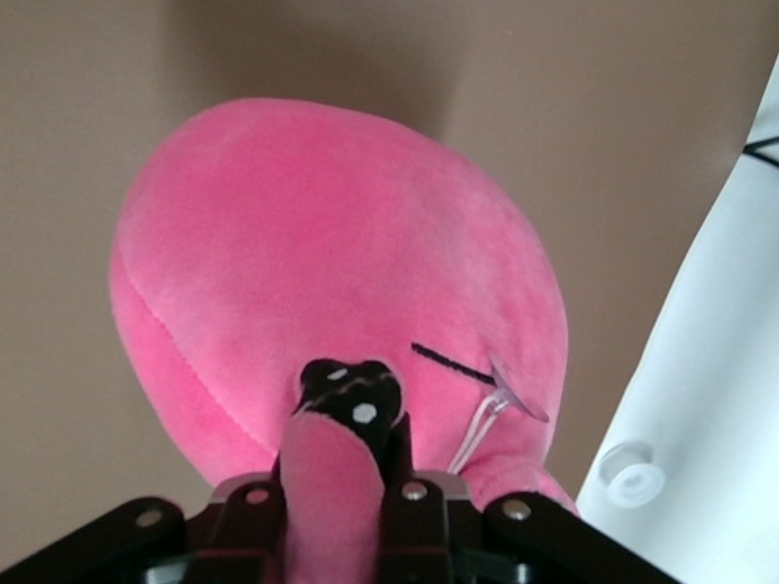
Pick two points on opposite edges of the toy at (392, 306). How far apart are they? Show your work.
Physical span ≈ 14.0 cm
Edges: (156, 407), (540, 244)
Span in pixels = √((540 - 156)² + (407 - 244)²) = 417 px
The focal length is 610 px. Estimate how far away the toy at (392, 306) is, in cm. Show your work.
Depth = focal length × physical span / span in pixels = 610 × 14.0 / 417 = 20.5 cm
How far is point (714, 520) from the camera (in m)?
0.66
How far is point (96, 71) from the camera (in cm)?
39.9
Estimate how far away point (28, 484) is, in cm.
50.9
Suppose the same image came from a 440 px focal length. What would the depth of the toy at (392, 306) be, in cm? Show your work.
Depth = focal length × physical span / span in pixels = 440 × 14.0 / 417 = 14.8 cm
